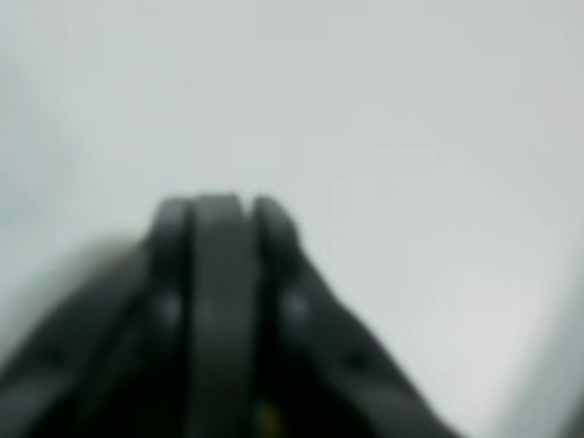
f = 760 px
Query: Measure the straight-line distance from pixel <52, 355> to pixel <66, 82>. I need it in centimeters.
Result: 5
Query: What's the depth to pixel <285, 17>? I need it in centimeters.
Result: 13
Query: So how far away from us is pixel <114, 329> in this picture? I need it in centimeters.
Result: 9
